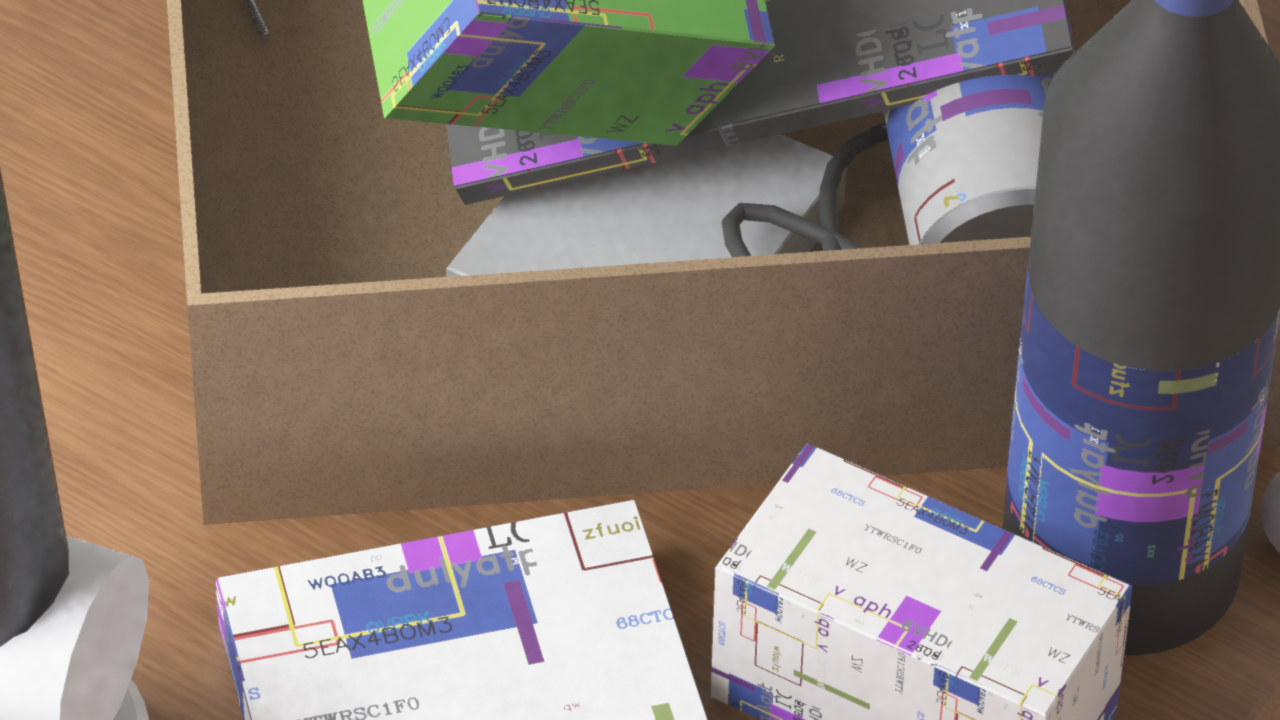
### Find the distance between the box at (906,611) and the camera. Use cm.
186 cm

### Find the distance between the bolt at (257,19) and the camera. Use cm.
214 cm

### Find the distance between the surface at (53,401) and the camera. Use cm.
202 cm

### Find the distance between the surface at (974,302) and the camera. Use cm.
193 cm

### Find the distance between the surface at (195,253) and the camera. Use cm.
191 cm

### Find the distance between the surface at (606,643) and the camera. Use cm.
191 cm

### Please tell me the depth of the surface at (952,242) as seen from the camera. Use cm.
192 cm

